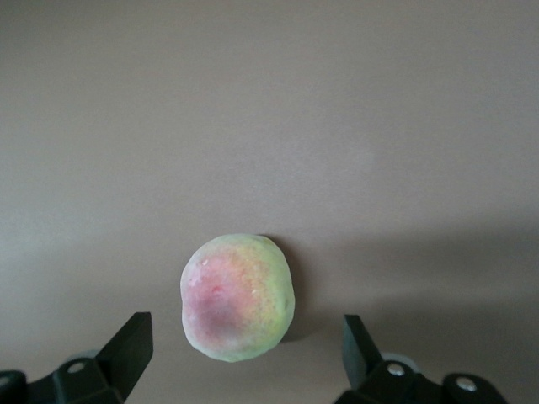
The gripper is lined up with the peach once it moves 0.007 m to the left and 0.004 m up.
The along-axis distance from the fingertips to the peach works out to 0.016 m.
